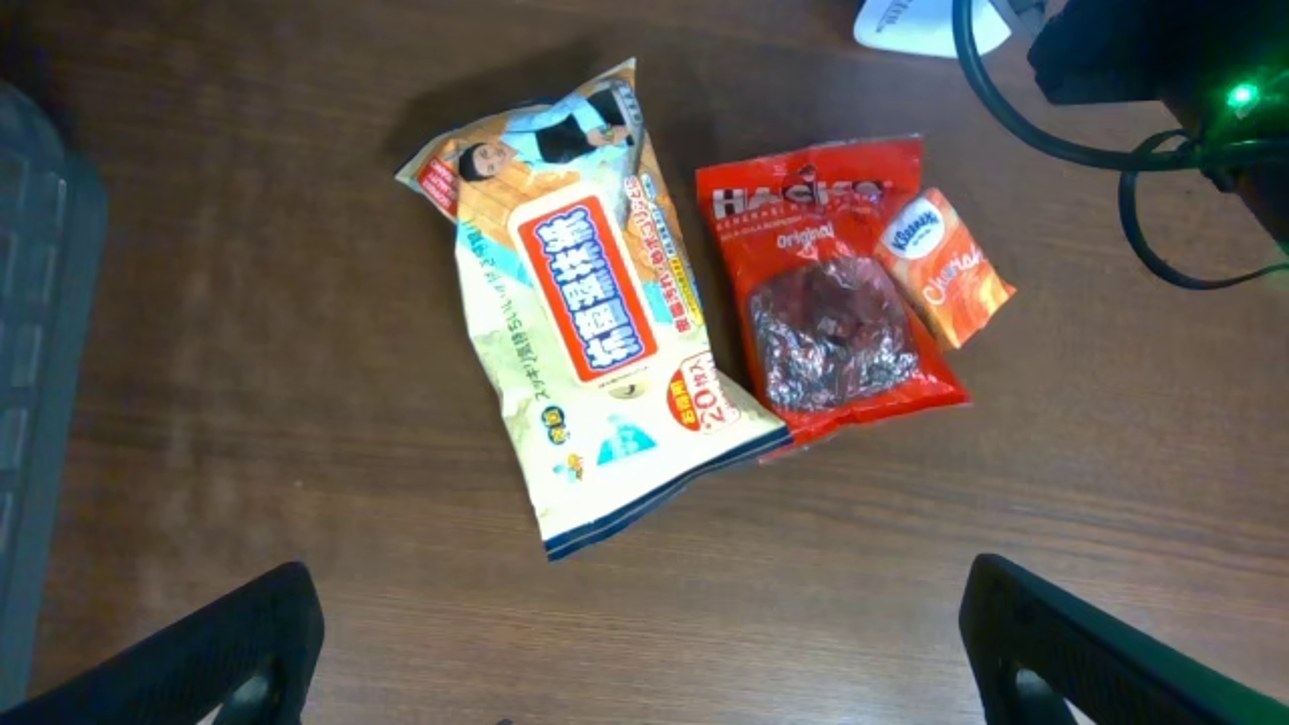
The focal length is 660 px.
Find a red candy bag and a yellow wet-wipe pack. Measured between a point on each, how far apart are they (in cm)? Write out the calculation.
Red candy bag: pixel (802, 204), depth ≈ 33.7 cm
Yellow wet-wipe pack: pixel (629, 415), depth ≈ 32.9 cm
Offset across the image ≈ 14.0 cm
Depth offset = 33.7 − 32.9 = 0.8 cm
Distance = √(offset across the image² + depth offset²) = √(14.0² + 0.8²) = 14.0 cm
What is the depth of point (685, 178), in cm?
36.9
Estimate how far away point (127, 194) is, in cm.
33.8
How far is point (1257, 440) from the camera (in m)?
0.392
